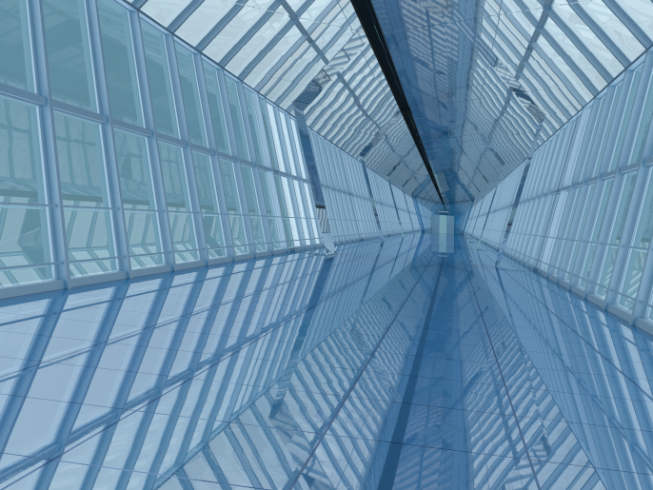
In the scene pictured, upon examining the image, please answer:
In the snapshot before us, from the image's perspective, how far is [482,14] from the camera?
1077 centimetres

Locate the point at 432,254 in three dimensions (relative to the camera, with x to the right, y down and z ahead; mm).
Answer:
(3853, 258, 31325)

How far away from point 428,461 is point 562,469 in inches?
25.0

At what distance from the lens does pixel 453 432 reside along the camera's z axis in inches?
195

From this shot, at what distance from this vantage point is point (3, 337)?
6.72 metres

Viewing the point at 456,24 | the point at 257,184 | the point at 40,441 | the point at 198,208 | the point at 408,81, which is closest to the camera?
the point at 40,441

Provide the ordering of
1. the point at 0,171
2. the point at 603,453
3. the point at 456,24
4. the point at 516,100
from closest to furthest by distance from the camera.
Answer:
1. the point at 603,453
2. the point at 456,24
3. the point at 516,100
4. the point at 0,171

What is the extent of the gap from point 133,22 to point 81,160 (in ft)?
64.5

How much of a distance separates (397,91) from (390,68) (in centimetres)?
293

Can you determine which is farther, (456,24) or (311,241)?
(311,241)

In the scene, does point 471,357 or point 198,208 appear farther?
point 198,208

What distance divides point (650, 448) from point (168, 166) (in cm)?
2830

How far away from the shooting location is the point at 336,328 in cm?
878

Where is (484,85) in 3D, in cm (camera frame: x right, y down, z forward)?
(333, -318, 1685)

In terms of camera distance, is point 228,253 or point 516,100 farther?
point 516,100

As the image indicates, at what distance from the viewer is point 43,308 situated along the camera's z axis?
8.50m

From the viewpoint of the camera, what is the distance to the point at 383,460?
4308 mm

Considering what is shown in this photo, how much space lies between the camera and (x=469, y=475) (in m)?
4.19

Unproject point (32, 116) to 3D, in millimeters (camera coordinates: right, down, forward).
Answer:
(-12787, -5281, 35225)

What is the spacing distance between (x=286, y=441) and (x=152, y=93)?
100 ft

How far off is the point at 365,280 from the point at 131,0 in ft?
21.5

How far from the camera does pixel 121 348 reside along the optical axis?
665 centimetres

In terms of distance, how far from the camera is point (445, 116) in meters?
21.2
